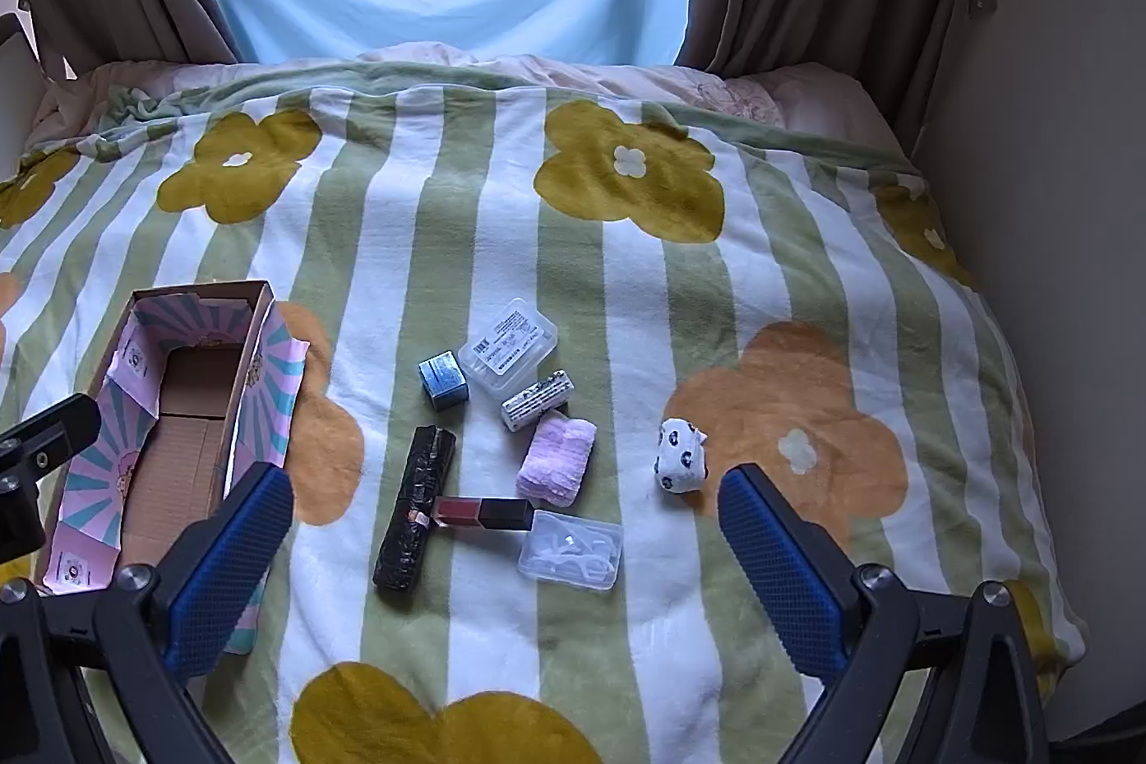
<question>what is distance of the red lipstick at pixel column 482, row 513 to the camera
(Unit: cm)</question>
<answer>38.2 cm</answer>
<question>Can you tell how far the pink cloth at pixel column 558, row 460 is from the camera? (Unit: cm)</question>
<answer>41.2 cm</answer>
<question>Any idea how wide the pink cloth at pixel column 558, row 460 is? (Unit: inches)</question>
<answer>2.1 in</answer>
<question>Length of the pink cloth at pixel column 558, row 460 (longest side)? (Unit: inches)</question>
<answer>3.2 in</answer>
